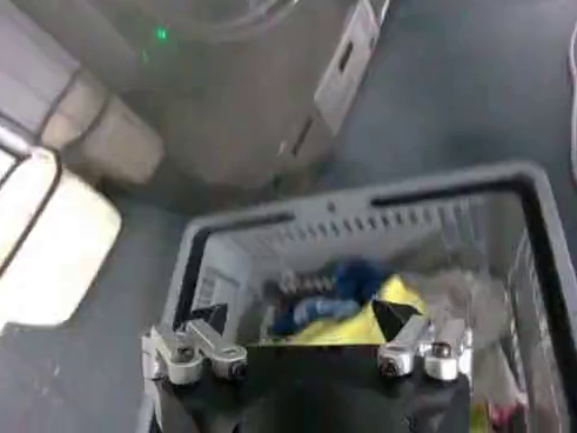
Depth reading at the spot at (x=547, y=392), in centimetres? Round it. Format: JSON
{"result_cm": 26}

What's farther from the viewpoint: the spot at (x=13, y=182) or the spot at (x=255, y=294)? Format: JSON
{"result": "spot at (x=13, y=182)"}

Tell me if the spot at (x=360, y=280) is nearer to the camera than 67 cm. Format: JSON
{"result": true}

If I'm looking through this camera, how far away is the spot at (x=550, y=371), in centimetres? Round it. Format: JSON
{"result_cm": 26}

